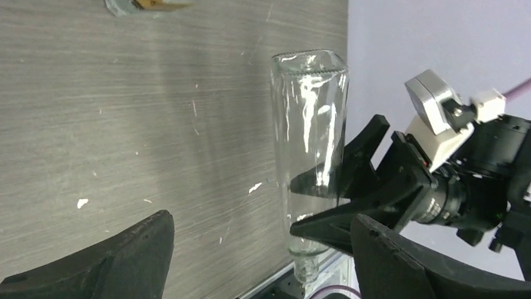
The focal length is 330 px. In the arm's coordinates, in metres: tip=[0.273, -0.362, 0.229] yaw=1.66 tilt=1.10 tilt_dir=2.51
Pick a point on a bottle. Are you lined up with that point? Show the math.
Bottle: at (310, 71)
Spot straight below the gripper: (63, 182)
Gap right in the image ≈ 0.100 m
Gap up in the image ≈ 0.083 m
Image right, in the arm's axes = (cos(yaw), sin(yaw)) = (cos(1.66), sin(1.66)) = (-0.089, 0.996)
Image up, in the arm's axes = (-sin(yaw), cos(yaw)) = (-0.996, -0.089)
Move = gap right × image right + gap up × image up = 0.100 × (-0.089, 0.996) + 0.083 × (-0.996, -0.089) = (-0.092, 0.092) m
New position = tip + move = (0.273, -0.362) + (-0.092, 0.092) = (0.181, -0.270) m
Length of the move = √((-0.092)² + 0.092²) = 0.130 m
Lined up (within 0.02 m)? 0.130 ≥ 0.02, so no
